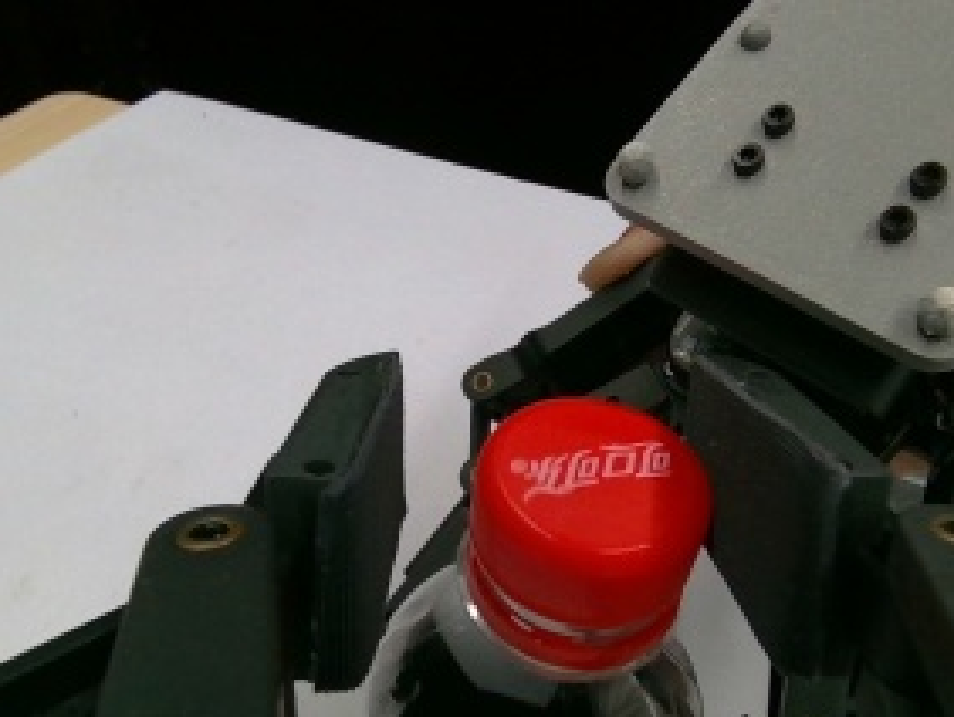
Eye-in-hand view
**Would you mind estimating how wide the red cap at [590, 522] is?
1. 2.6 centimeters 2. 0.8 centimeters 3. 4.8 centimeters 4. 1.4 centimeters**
1

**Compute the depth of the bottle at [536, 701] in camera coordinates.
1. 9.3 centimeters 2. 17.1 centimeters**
1

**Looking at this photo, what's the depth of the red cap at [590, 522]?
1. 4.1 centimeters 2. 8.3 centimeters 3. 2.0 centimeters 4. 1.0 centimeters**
2

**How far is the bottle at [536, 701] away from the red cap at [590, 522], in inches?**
1.1 inches.

